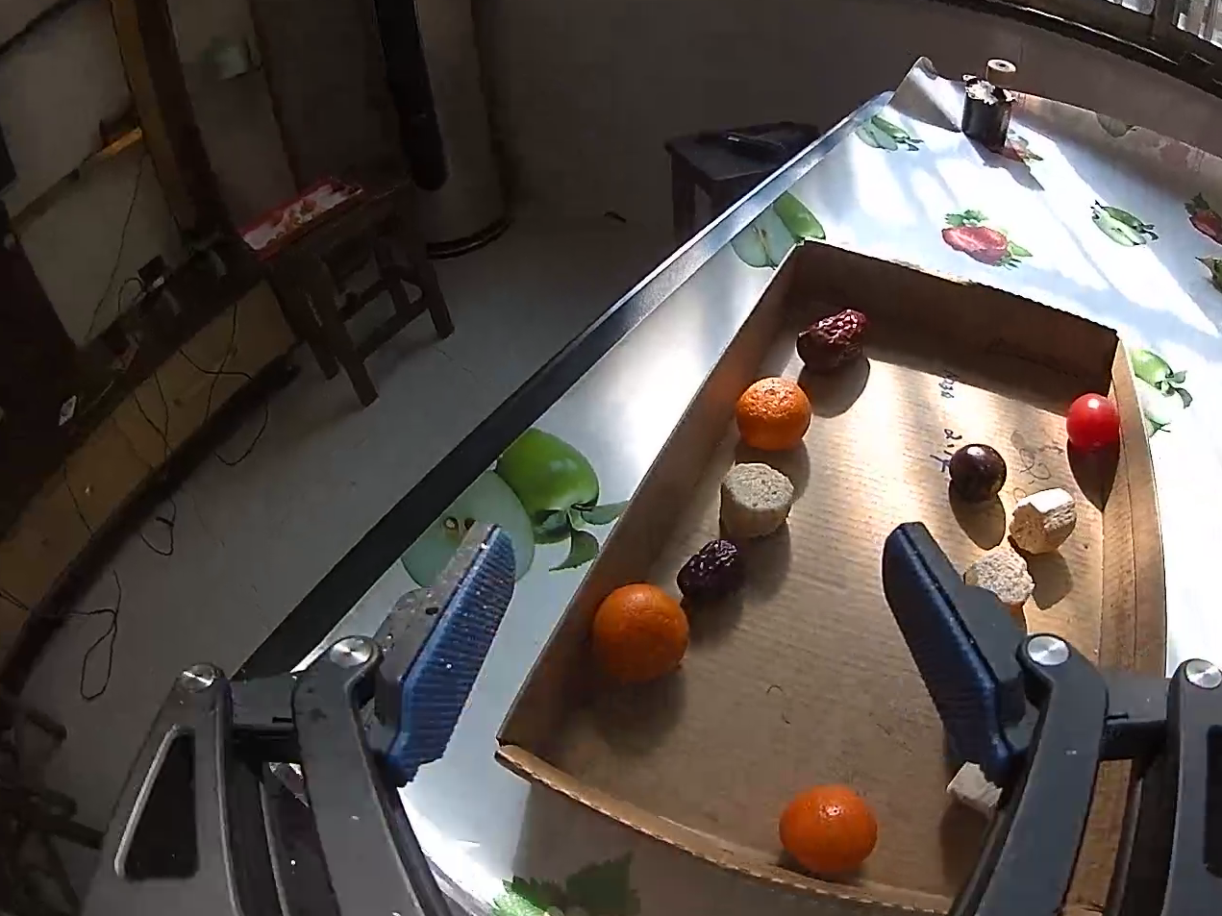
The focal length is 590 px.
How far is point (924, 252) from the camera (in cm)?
40.2
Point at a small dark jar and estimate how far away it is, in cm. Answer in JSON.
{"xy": [987, 110], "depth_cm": 55.2}
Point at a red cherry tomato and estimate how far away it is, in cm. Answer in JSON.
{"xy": [1093, 422], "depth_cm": 24.6}
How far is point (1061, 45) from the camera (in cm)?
94.5
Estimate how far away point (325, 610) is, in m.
0.189
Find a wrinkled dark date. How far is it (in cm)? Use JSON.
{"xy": [710, 571], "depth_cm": 21.1}
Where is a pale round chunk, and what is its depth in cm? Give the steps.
Pixel: (757, 499)
Endpoints: (755, 540), (758, 462)
Size in pixels = √((758 − 755)² + (540 − 462)²) = 78 px
True size ≈ 3.1 cm
Depth = focal length × true size / size in pixels = 590 × 3.1 / 78 = 23.4 cm
